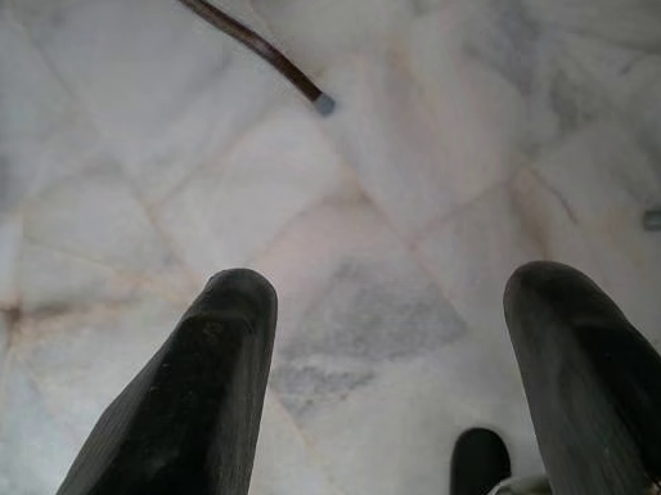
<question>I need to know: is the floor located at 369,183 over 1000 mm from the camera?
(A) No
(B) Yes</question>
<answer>(A) No</answer>
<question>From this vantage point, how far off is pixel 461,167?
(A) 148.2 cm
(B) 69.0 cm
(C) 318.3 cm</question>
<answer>(B) 69.0 cm</answer>
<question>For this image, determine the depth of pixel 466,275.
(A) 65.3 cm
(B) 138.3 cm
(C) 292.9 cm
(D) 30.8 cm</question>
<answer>(A) 65.3 cm</answer>
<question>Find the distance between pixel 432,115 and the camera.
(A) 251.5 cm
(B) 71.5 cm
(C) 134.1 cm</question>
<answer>(B) 71.5 cm</answer>
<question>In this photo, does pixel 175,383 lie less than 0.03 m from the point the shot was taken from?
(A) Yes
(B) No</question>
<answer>(B) No</answer>
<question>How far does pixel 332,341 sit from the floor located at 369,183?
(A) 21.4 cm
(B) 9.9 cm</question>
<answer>(A) 21.4 cm</answer>
